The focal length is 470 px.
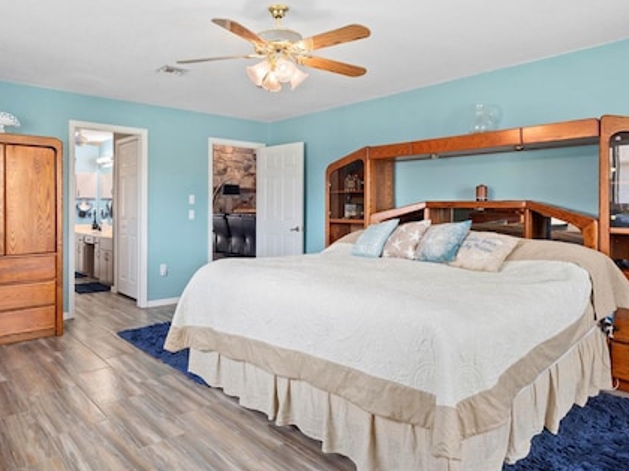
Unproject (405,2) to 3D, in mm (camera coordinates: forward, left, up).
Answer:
(2720, -521, 1363)

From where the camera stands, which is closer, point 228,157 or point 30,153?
point 30,153

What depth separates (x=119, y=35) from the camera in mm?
3063

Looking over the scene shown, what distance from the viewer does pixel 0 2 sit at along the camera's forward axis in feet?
8.11

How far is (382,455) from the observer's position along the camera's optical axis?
2133mm

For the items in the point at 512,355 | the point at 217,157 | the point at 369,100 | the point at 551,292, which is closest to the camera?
the point at 512,355

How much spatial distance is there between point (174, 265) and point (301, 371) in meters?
3.60

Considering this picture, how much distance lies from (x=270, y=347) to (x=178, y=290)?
3.40 metres

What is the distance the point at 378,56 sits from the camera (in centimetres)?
367

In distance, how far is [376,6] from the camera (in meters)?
2.76

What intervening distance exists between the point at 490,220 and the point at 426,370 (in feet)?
8.17

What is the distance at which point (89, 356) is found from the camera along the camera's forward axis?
3644 mm

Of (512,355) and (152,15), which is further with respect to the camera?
(152,15)

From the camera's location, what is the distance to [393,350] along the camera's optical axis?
203 centimetres

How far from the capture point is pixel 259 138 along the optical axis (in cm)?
637

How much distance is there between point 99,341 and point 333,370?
104 inches

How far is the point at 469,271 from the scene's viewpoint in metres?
3.27

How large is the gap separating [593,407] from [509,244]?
1082 millimetres

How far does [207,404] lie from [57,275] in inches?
84.9

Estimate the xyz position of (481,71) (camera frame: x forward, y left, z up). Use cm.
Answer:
(419, -144, 145)

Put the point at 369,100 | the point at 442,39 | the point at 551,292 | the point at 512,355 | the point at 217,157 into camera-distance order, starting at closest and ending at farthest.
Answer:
the point at 512,355 → the point at 551,292 → the point at 442,39 → the point at 369,100 → the point at 217,157

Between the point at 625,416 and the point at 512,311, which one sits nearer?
the point at 512,311

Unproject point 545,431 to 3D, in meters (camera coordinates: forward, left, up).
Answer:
(2.73, -1.22, -1.03)
